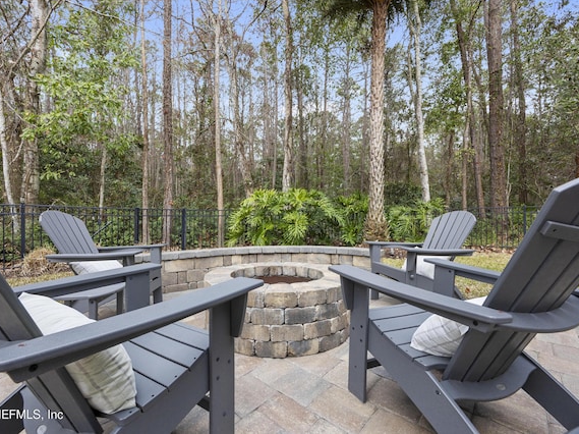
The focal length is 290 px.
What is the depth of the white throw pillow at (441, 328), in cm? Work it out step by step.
Opposite edges: (410, 346), (486, 297)
Actual size ≈ 39.5 cm
Apparent size = sqrt((486 - 410)^2 + (346 - 297)^2) = 90 px
Distance from the camera = focal length * actual size / apparent size = 290 * 39.5 / 90 = 127.3 cm
